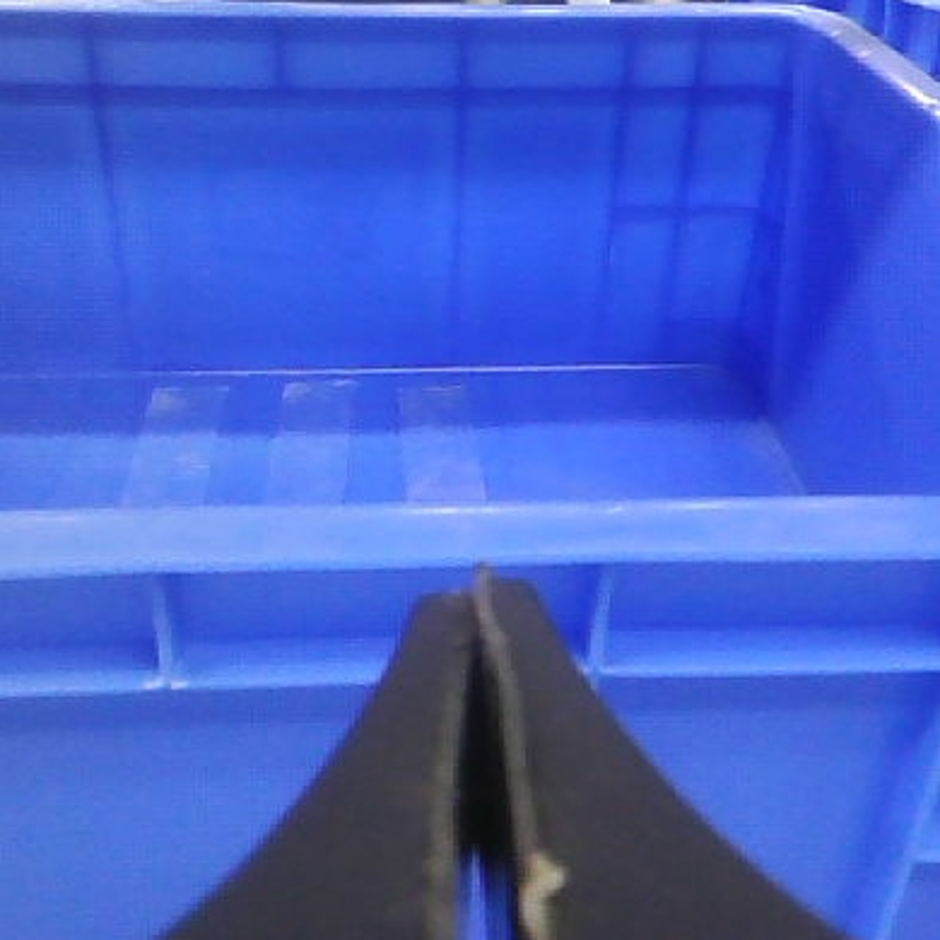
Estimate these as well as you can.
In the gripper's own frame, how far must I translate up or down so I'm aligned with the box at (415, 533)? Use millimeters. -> 21 mm down.
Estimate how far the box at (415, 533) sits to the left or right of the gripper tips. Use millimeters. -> 9 mm left.
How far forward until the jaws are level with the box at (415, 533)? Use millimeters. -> About 66 mm.
